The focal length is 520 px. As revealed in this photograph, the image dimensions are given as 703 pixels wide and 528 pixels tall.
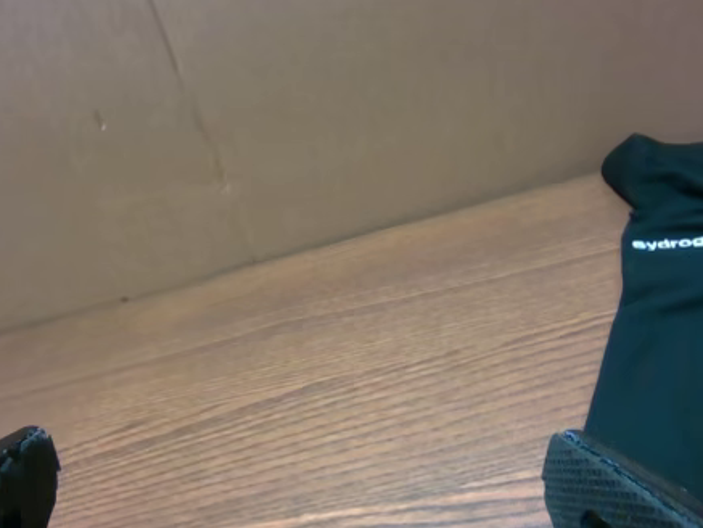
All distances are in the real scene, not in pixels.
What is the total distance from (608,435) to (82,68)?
552 mm

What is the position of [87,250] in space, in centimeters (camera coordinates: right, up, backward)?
(-32.8, 1.7, -61.8)

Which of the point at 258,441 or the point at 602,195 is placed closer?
the point at 258,441

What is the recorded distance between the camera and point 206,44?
0.51 m

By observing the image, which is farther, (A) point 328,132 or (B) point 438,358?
(A) point 328,132

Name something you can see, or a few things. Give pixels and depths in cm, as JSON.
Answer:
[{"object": "brown cardboard wall", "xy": [271, 123], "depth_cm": 56.1}]

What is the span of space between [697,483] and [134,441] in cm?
36.6

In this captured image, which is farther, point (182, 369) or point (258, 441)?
point (182, 369)

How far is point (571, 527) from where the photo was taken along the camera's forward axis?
0.295 ft

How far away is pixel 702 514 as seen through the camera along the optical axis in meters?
0.07

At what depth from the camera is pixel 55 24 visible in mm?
485

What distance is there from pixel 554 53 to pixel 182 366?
1.598ft

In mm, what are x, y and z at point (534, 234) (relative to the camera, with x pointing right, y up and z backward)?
(177, 29, -530)

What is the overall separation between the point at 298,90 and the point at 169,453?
0.37m

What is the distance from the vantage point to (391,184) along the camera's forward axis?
2.008 ft

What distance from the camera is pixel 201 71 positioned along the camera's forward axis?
52.6cm

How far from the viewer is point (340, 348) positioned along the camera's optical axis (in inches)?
17.47

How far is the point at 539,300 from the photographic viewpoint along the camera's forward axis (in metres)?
0.43
